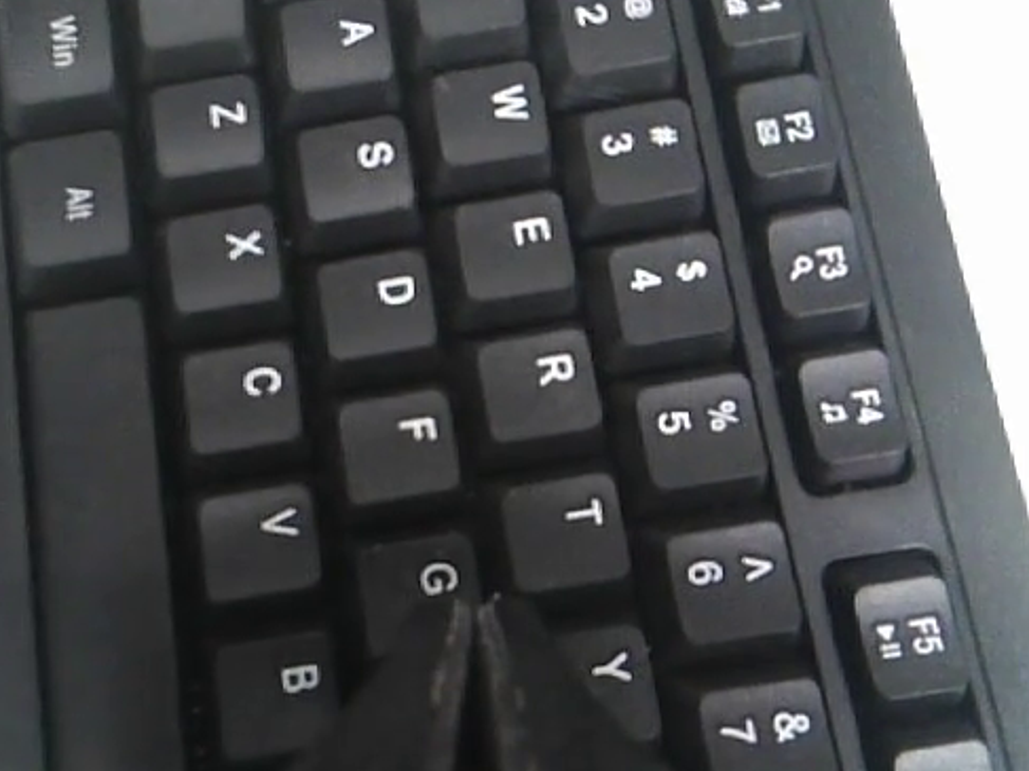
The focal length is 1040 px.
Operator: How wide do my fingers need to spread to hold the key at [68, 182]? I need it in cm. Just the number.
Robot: 1.6
